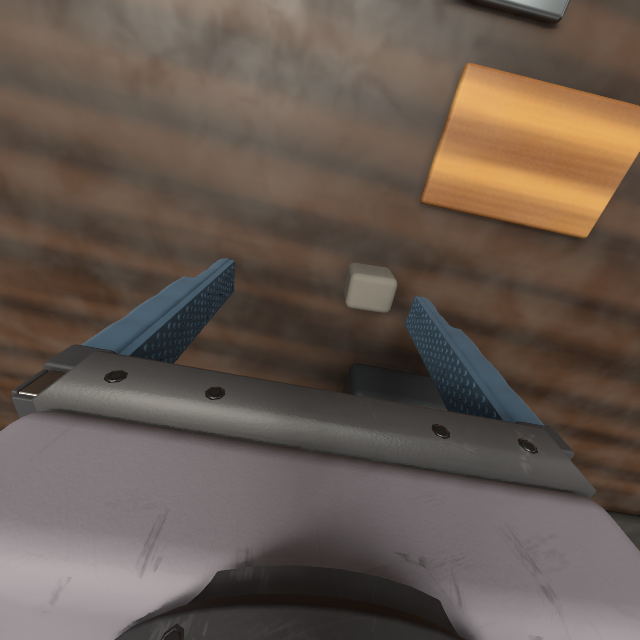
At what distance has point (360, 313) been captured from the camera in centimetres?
25.2

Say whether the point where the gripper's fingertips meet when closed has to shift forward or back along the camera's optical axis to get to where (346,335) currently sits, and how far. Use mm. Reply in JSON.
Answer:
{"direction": "forward", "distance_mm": 56}

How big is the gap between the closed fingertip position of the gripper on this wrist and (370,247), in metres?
0.056

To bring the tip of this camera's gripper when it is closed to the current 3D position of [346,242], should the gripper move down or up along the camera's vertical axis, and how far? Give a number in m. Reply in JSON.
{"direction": "up", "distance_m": 0.042}

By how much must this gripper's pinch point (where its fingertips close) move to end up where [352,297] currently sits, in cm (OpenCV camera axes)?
(2.1, 0.3, 0.1)

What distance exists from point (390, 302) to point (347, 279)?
3.7cm

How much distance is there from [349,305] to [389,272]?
0.040 m

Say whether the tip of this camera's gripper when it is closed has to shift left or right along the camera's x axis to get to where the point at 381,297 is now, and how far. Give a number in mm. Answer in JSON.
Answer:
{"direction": "right", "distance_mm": 42}

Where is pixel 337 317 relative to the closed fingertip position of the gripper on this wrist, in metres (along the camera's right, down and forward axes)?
(0.013, 0.017, 0.048)

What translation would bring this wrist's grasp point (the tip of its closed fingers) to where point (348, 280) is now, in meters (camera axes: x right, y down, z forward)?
(0.019, -0.010, 0.006)

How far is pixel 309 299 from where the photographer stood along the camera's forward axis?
0.813 ft

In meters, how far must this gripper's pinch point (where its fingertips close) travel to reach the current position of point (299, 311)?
0.052

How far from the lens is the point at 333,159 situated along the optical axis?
0.199 metres

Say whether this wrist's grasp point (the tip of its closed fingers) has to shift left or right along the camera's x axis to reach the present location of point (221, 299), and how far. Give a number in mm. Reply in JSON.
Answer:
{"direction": "left", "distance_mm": 65}

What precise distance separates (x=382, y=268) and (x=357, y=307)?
3.9 centimetres

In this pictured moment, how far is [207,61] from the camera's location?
17.7 centimetres

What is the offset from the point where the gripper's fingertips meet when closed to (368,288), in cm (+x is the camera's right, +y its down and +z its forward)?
(3.2, -0.3, -0.3)

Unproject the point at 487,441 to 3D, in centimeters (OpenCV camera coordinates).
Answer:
(4.4, 3.2, 7.4)

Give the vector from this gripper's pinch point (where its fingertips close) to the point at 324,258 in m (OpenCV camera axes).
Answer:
(0.001, -0.031, 0.024)

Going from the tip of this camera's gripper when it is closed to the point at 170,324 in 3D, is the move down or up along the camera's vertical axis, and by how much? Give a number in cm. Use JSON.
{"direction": "down", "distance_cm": 2.1}
